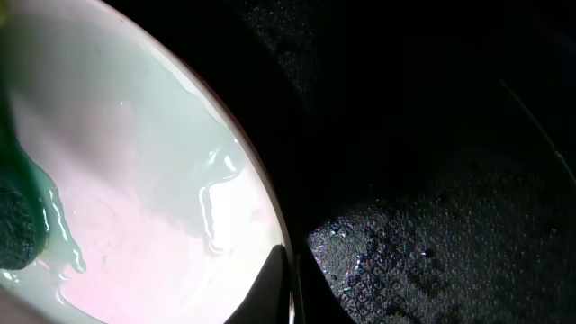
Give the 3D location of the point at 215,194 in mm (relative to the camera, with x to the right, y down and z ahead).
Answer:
(-25, 12, 103)

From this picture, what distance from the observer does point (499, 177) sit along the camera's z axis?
0.284 feet

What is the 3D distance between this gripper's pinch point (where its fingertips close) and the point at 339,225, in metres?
0.025

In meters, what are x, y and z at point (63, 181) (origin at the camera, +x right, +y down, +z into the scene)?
(-0.094, 0.009, 0.122)

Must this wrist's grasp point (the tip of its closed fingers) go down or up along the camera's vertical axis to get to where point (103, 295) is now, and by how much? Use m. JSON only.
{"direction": "down", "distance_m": 0.029}

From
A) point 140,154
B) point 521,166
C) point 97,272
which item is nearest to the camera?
point 521,166

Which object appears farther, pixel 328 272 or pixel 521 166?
pixel 328 272

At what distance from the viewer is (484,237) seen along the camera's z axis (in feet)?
0.305

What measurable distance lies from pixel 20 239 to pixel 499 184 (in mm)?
196

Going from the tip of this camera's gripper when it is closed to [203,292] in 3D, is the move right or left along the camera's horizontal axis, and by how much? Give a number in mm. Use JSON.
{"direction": "left", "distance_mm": 33}

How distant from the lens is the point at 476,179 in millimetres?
88

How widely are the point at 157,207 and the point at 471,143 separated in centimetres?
10.9

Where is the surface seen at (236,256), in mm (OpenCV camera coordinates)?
(-18, 36, 109)

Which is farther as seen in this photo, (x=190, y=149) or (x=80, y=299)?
(x=80, y=299)

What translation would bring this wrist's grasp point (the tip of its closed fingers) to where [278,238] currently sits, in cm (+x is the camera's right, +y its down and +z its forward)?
(-0.2, -0.8, 0.6)

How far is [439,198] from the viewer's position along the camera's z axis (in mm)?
93

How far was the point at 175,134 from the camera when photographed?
0.099 meters

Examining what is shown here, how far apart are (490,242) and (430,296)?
0.029m

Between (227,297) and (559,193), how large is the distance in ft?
0.386

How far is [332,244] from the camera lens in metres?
0.107

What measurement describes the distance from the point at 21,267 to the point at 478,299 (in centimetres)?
20.4

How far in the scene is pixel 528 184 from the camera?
85mm

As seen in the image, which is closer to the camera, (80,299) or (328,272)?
(328,272)

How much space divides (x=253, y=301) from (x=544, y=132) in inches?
3.50

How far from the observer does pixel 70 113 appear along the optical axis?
10.8 cm

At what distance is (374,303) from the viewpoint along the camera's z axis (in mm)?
112

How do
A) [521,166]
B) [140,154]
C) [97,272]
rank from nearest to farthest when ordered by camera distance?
[521,166] < [140,154] < [97,272]
